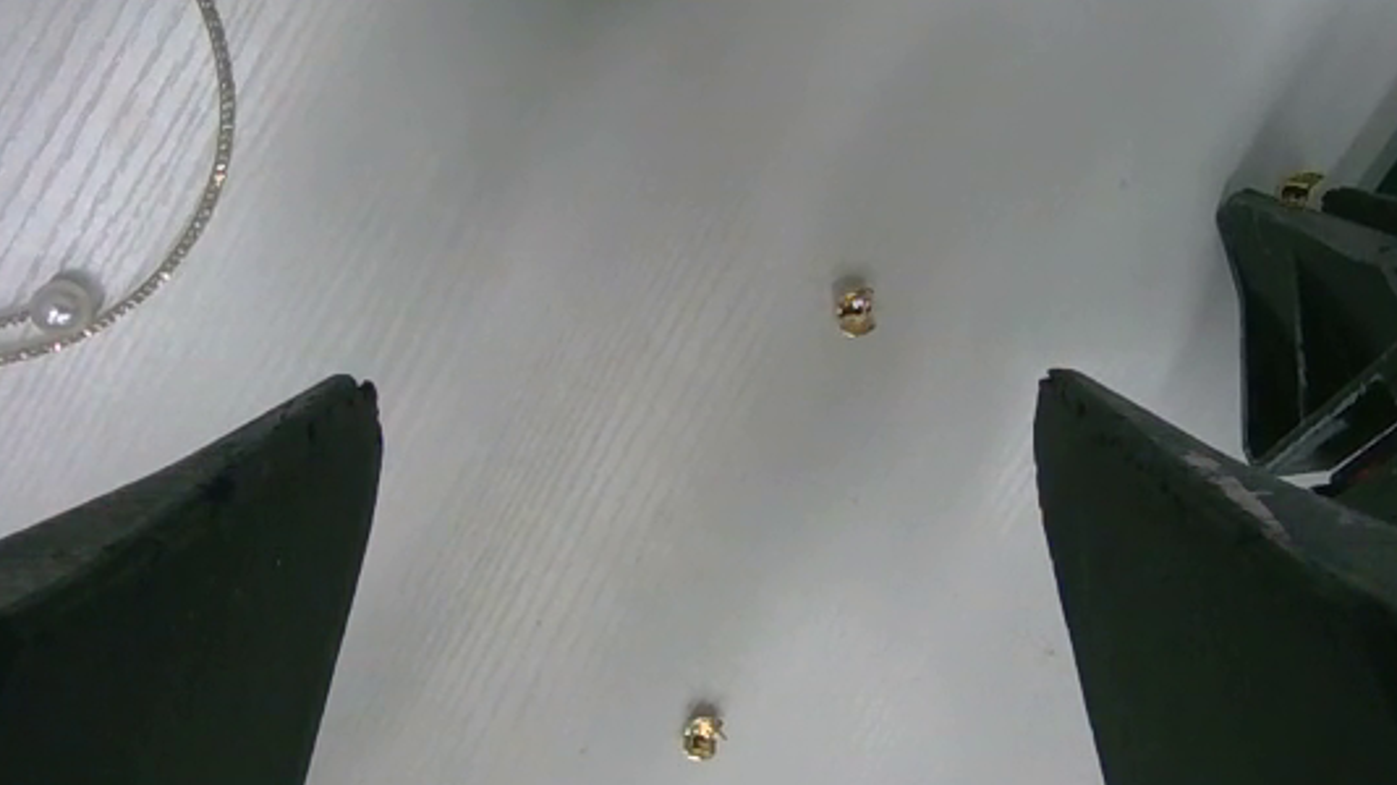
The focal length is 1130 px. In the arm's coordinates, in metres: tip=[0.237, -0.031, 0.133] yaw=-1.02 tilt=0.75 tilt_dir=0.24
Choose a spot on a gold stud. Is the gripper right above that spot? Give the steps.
Gold stud: pixel (702, 731)
Where the gripper would land: (564, 247)
Offset right in the image ≈ 0.033 m
Offset up in the image ≈ -0.133 m
Image right, in the arm's axes = (cos(yaw), sin(yaw)) = (cos(-1.02), sin(-1.02)) = (0.523, -0.852)
Image up, in the arm's axes = (-sin(yaw), cos(yaw)) = (0.852, 0.523)
Move = offset right · image right + offset up · image up = 0.033 · (0.523, -0.852) + (-0.133) · (0.852, 0.523) = (-0.096, -0.098) m
New position = tip + move = (0.237, -0.031) + (-0.096, -0.098) = (0.141, -0.129) m
Distance to move = √((-0.096)² + (-0.098)²) = 0.137 m
Lined up (within 0.02 m)? 0.137 ≥ 0.02, so no
